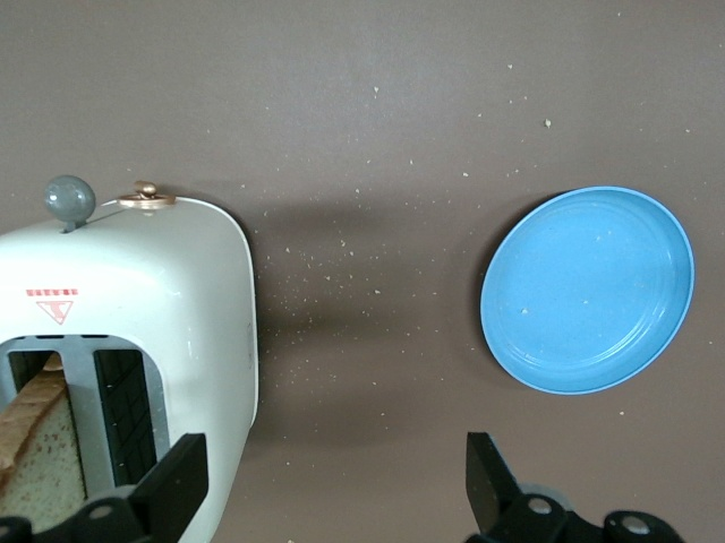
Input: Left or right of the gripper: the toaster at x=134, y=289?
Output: left
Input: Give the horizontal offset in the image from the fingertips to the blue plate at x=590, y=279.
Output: right: 0.219 metres
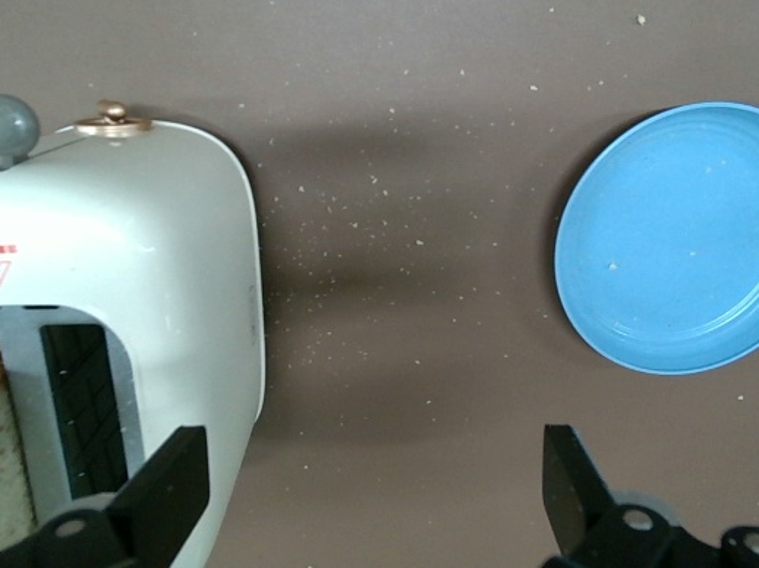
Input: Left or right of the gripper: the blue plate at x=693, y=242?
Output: right
